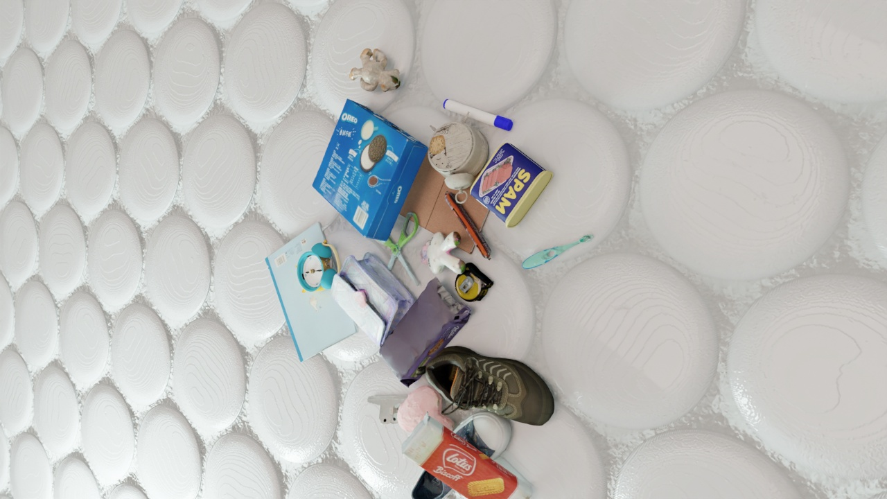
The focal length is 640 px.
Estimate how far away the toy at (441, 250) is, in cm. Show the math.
Opposite edges: (425, 261), (464, 261)
Actual span: about 7.0 cm
Apparent span = 464 - 425 = 39 px
Distance = focal length * actual span / apparent span = 640 * 7.0 / 39 = 114.9 cm
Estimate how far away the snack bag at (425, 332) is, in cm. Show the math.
Opposite edges: (452, 295), (390, 368)
Actual span: about 17.7 cm
Apparent span = sqrt((452 - 390)^2 + (368 - 295)^2) = 96 px
Distance = focal length * actual span / apparent span = 640 * 17.7 / 96 = 118.0 cm
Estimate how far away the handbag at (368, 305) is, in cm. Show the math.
Opposite edges: (342, 262), (397, 323)
Actual span: about 15.9 cm
Apparent span = sqrt((397 - 342)^2 + (323 - 262)^2) = 82 px
Distance = focal length * actual span / apparent span = 640 * 15.9 / 82 = 124.1 cm
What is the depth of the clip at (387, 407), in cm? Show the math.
Opposite edges: (367, 398), (406, 398)
Actual span: about 7.4 cm
Apparent span = 406 - 367 = 39 px
Distance = focal length * actual span / apparent span = 640 * 7.4 / 39 = 121.4 cm
